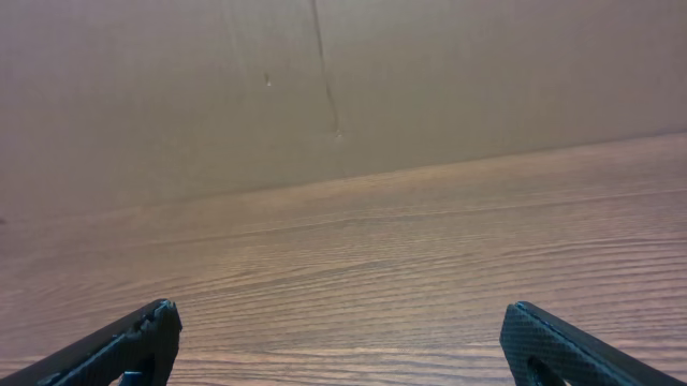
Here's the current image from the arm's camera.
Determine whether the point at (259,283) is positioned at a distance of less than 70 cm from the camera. yes
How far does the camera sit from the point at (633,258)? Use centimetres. 33.1 cm
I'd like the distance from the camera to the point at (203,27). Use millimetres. 552 mm
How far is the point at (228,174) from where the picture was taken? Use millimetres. 675 mm
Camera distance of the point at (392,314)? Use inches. 13.0 in
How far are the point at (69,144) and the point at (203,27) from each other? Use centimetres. 38.5 cm
